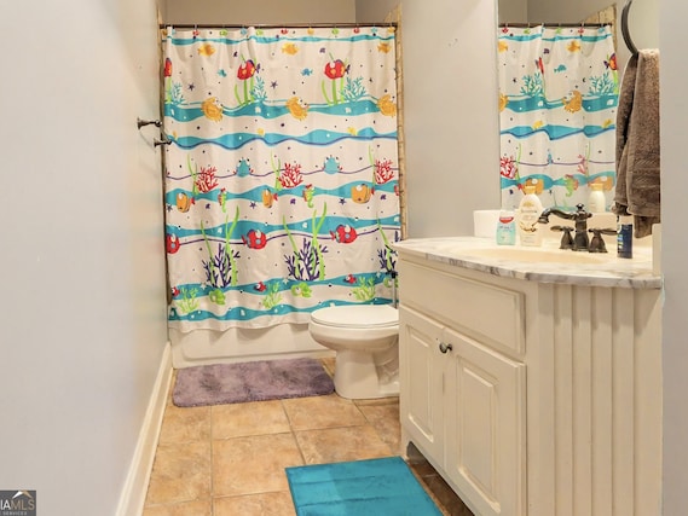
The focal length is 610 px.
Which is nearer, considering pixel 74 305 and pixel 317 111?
pixel 74 305

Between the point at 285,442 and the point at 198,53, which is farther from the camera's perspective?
the point at 198,53

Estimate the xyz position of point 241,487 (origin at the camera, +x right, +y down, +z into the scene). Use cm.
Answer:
(-34, 77, 205)

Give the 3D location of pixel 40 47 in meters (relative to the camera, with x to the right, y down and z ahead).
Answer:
(-0.49, -0.34, 0.99)

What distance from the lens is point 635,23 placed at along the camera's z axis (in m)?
1.73

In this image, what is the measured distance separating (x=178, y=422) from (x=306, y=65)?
2.01m

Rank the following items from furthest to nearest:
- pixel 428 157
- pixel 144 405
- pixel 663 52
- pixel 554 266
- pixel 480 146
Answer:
pixel 428 157 > pixel 480 146 > pixel 144 405 > pixel 554 266 > pixel 663 52

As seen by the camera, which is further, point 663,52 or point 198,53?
point 198,53

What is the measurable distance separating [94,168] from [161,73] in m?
2.18

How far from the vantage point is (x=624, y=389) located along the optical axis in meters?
1.24

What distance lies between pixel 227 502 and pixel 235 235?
177 cm

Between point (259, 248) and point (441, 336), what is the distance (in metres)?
1.84

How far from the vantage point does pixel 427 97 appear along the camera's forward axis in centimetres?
311

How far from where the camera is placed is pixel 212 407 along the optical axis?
9.40 ft

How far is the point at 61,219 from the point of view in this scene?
1.09m

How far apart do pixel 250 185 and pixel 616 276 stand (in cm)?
250

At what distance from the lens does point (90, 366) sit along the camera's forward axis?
130 cm

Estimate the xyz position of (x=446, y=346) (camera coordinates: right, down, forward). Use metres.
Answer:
(0.30, 0.25, 1.77)

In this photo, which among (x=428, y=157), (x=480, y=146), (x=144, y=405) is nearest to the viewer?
(x=144, y=405)

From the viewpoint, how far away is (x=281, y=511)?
6.15ft

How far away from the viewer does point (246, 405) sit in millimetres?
2886

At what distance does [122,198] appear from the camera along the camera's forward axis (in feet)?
6.18

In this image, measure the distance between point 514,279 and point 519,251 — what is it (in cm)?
61
